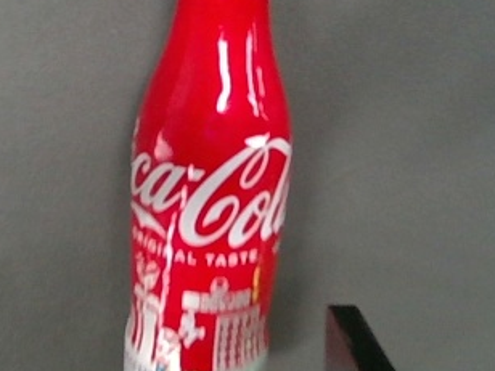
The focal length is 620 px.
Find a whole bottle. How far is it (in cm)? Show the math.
Pixel: (209, 203)
Edge pixels: (130, 171), (290, 182)
Apparent size = √((290 − 130)² + (182 − 171)²) = 160 px
True size ≈ 4.6 cm
Distance = focal length × true size ÷ apparent size = 620 × 4.6 ÷ 160 = 17.8 cm
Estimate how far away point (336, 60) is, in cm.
22.0
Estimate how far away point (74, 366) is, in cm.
24.5
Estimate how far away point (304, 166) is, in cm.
22.9
